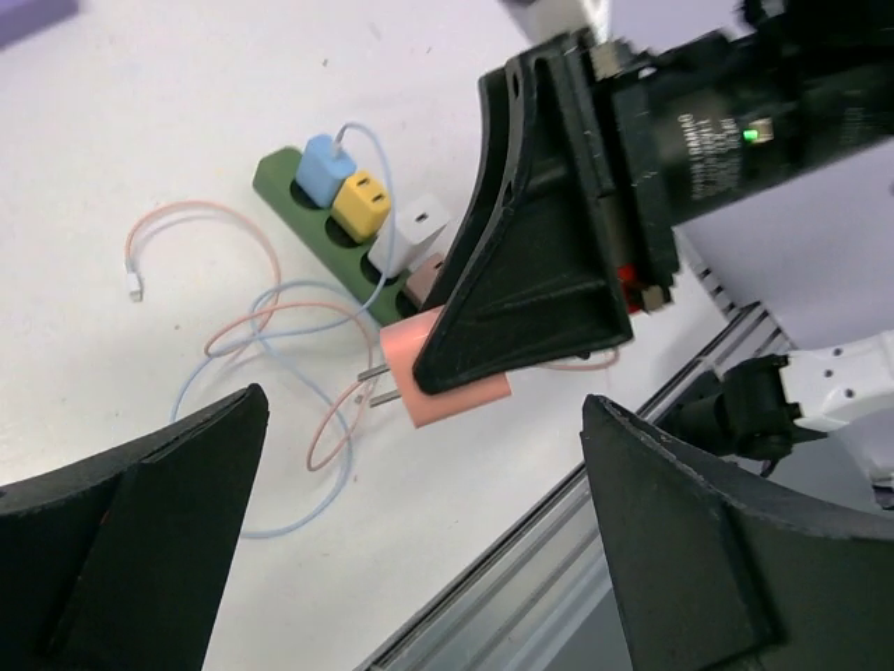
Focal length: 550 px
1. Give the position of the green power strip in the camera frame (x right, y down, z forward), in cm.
[-8.5, -6.9, 47.1]
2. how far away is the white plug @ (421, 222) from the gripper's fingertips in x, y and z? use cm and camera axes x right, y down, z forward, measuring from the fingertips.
[-1.3, -11.1, 29.0]
